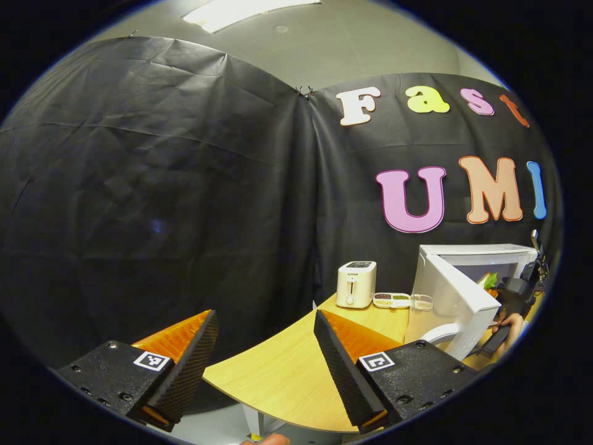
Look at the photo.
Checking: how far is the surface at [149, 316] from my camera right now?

327 millimetres

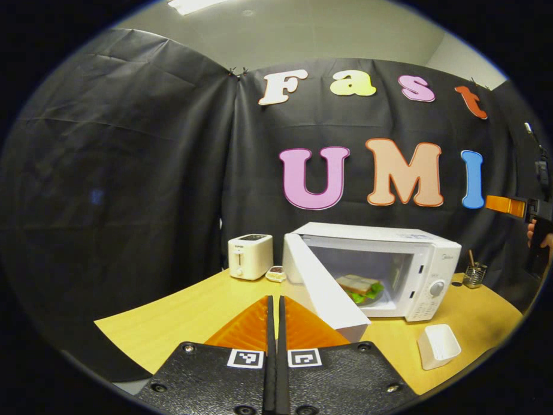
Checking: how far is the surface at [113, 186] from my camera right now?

441 millimetres

